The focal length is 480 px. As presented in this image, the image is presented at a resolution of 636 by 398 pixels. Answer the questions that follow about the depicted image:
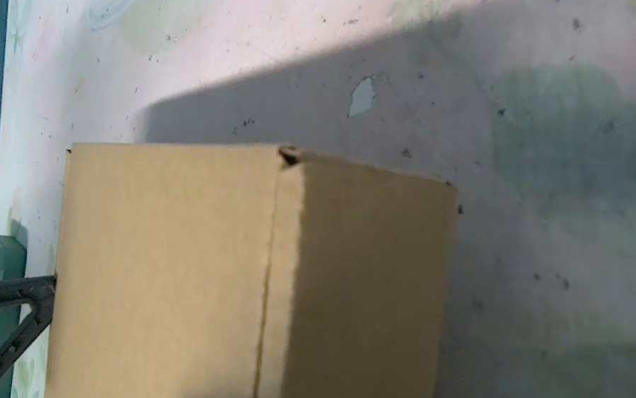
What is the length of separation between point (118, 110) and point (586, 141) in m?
0.272

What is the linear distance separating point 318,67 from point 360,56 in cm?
2.0

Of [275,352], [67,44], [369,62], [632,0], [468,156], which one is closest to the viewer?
[275,352]

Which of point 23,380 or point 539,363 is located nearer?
point 539,363

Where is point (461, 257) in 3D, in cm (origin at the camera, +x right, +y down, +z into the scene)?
(3.7, 1.4, 12.7)

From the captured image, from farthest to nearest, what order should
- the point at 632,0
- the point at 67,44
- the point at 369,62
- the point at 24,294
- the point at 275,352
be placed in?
1. the point at 67,44
2. the point at 24,294
3. the point at 369,62
4. the point at 632,0
5. the point at 275,352

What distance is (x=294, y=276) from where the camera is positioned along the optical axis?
0.082 meters

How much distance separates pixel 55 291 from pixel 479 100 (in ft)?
0.688

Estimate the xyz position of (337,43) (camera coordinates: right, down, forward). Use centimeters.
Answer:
(0.7, -5.0, 16.6)

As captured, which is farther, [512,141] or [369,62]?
[369,62]

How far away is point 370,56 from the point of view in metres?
0.155

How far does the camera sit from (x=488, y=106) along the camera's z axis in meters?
0.126

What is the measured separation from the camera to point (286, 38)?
0.186 m

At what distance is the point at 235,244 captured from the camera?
0.313 feet

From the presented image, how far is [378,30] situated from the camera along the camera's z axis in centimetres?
15.3

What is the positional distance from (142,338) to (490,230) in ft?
0.319

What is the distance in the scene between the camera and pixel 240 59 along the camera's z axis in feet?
0.679

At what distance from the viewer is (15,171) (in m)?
0.498

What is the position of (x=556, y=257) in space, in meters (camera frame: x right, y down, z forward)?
(0.054, 0.012, 0.111)

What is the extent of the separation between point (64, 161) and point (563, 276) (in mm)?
374

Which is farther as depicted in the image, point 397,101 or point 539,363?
point 397,101

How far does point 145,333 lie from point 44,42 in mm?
419

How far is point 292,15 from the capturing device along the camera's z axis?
184mm
